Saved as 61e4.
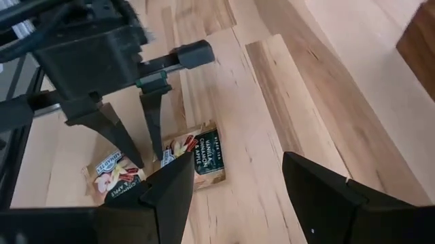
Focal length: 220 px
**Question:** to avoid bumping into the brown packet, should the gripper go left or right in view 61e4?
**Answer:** right

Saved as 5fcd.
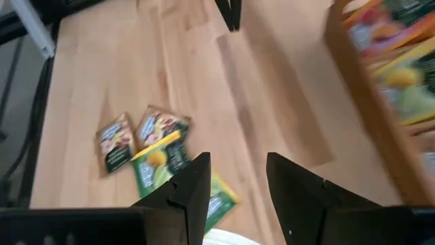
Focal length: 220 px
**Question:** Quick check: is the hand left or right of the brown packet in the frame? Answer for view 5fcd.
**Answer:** right

